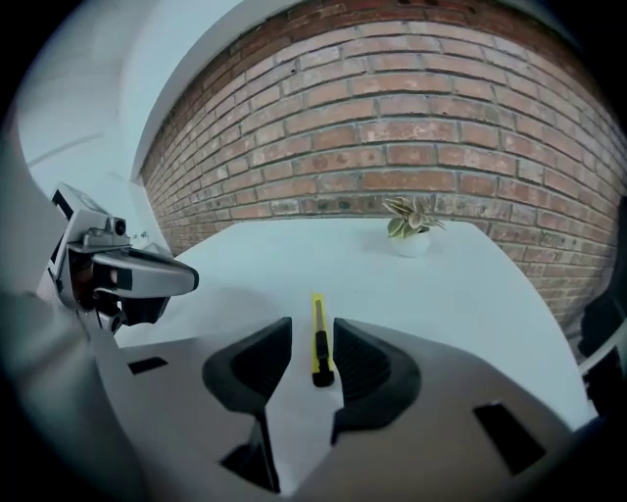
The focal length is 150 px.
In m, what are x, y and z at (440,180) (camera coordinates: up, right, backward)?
(0.158, 0.291, -0.265)

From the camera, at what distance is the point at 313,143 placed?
0.339m

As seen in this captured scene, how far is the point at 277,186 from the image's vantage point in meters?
0.442

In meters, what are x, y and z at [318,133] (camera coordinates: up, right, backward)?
(0.293, 0.009, -0.321)

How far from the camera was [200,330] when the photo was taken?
14.4cm

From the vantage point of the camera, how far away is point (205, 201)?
624 millimetres

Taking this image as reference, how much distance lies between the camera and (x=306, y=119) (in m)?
0.311

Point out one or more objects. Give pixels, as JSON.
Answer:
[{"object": "utility knife", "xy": [318, 338]}]

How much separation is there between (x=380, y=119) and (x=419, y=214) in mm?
262

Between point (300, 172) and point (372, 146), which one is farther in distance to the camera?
point (300, 172)

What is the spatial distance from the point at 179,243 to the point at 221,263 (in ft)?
4.244

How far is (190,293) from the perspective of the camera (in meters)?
0.208

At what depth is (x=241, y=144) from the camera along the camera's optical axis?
41.0cm

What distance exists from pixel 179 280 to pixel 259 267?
0.474ft

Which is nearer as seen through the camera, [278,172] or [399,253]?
[399,253]

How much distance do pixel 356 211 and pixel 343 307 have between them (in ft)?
0.977

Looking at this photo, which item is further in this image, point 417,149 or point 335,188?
point 335,188

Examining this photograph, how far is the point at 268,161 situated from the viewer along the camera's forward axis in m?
0.408
